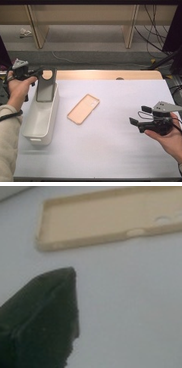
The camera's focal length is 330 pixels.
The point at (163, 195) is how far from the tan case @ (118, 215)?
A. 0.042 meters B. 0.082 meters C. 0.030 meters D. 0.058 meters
D

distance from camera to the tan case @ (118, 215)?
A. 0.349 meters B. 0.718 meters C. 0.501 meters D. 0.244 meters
A

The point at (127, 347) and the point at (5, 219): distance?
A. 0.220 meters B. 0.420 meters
A

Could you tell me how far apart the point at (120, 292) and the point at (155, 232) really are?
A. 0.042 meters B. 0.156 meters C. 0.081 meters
C

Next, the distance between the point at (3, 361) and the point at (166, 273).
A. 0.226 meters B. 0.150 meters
A

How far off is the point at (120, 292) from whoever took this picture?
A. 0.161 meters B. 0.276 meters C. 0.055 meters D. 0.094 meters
B

